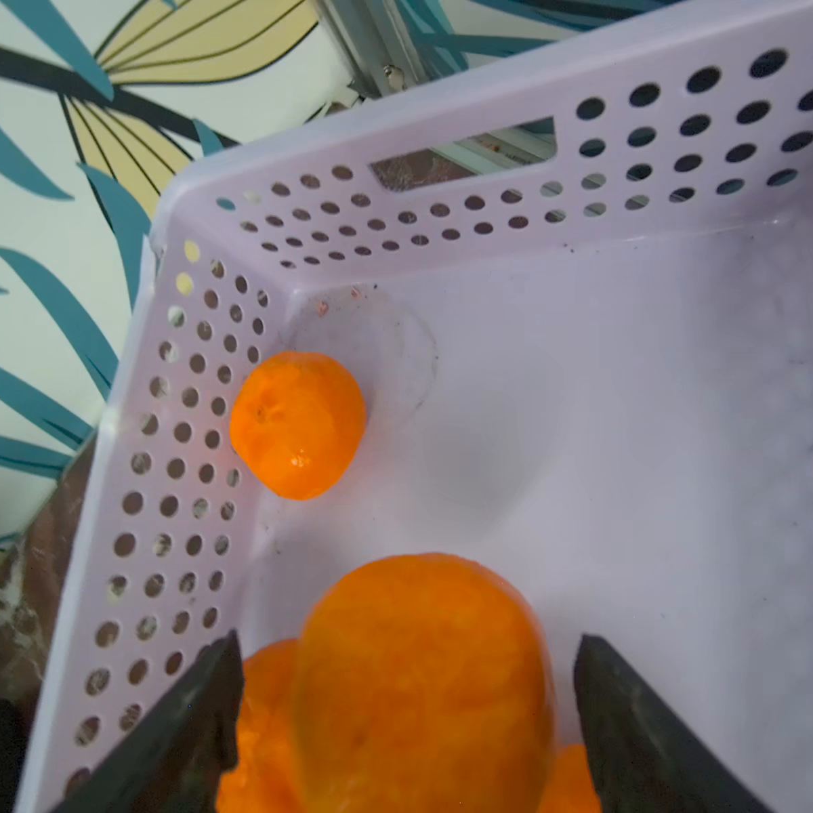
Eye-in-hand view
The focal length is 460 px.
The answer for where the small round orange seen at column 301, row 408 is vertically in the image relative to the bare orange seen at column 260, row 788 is up.
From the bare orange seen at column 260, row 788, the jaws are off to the right as seen in the photo.
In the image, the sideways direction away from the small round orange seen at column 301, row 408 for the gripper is right.
